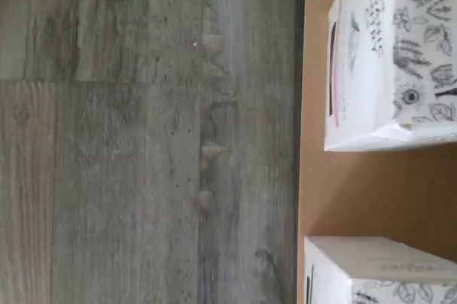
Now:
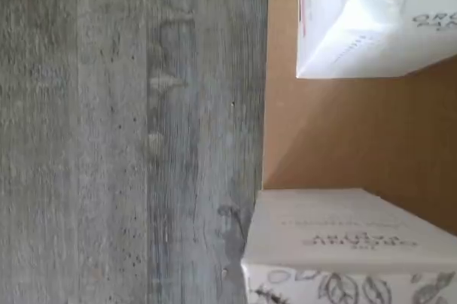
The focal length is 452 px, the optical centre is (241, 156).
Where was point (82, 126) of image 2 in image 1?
[147, 185]
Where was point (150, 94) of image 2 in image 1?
[202, 159]
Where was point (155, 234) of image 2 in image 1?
[204, 274]
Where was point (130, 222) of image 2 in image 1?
[184, 263]
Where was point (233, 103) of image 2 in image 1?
[267, 166]
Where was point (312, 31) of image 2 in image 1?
[346, 128]
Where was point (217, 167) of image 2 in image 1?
[254, 218]
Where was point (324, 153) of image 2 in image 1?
[346, 208]
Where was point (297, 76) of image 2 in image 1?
[325, 149]
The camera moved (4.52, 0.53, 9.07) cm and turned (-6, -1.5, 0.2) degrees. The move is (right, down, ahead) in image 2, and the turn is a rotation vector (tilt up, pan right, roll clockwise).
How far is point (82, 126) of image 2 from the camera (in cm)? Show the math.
In image 1: (147, 185)
Lens distortion: small
Without the rotation = (147, 185) rotated by (6, 1.5, -0.2) degrees = (159, 138)
Parallax in x = 159 − 82 = 77 px
Pixels from centre = 159 − 241 = -82 px
Depth = (focal length × move right − pixels from centre × move ahead) ÷ parallax = (452 × 4.52 − (-82) × 9.07) ÷ 77 = (2043.04 − (-743.74)) ÷ 77 = 2786.78 ÷ 77 = 36.2 cm
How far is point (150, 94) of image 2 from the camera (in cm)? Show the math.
In image 1: (202, 159)
Lens distortion: small
Without the rotation = (202, 159) rotated by (6, 1.5, -0.2) degrees = (214, 112)
Parallax in x = 214 − 150 = 64 px
Pixels from centre = 214 − 241 = -27 px
Depth = (focal length × move right − pixels from centre × move ahead) ÷ parallax = (452 × 4.52 − (-27) × 9.07) ÷ 64 = (2043.04 − (-244.89)) ÷ 64 = 2287.93 ÷ 64 = 35.7 cm
